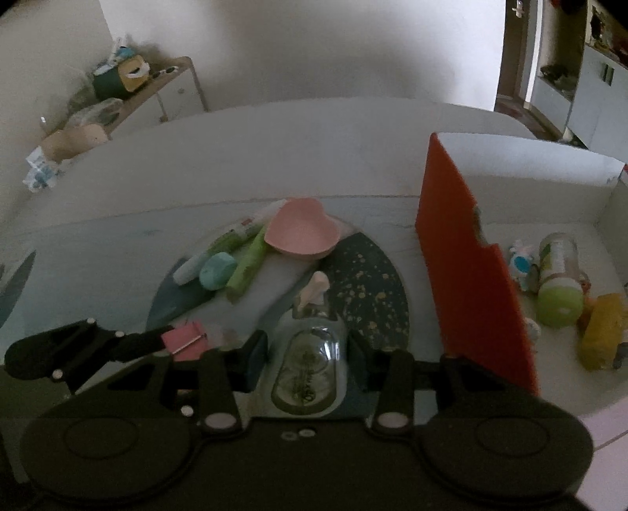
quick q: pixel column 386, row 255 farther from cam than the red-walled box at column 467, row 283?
yes
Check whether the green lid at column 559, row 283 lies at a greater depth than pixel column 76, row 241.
no
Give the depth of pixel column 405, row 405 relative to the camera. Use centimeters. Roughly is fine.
6 cm
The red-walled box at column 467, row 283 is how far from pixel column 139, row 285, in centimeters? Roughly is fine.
29 cm
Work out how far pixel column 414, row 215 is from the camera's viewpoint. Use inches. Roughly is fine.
11 in
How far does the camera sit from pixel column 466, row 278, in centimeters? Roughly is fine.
15 cm
